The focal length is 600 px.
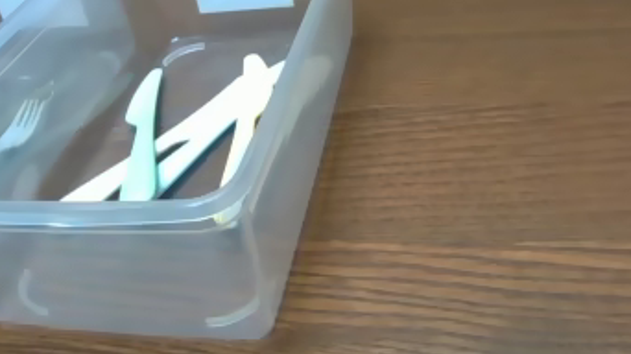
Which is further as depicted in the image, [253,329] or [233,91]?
[233,91]

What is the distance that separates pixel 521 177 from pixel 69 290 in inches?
9.34

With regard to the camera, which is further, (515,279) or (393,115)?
(393,115)

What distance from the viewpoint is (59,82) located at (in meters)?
0.401

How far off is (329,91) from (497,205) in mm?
127

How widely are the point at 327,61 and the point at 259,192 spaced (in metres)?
0.149

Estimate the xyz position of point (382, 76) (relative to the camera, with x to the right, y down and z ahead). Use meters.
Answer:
(0.048, -0.071, 0.429)

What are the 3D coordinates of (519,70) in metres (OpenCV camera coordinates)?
(0.137, -0.071, 0.406)

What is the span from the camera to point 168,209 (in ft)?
0.688

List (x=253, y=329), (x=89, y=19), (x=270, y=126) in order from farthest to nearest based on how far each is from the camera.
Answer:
(x=89, y=19)
(x=253, y=329)
(x=270, y=126)

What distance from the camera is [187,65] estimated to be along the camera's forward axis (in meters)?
0.486

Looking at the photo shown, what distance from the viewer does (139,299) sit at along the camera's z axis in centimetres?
25.9

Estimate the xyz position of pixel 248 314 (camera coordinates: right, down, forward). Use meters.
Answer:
(-0.029, 0.060, 0.258)

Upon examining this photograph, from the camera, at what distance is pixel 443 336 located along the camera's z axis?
0.861 ft

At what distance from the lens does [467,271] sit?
0.287 meters

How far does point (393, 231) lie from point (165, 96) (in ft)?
0.742

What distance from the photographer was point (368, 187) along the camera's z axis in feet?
1.129

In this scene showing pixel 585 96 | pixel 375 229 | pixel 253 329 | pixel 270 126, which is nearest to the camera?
pixel 270 126

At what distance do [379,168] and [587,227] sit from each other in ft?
0.387

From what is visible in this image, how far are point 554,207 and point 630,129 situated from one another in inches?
3.13

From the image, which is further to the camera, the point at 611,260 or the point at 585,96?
the point at 585,96

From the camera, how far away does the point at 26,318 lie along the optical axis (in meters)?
0.298

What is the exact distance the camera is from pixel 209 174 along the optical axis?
375mm
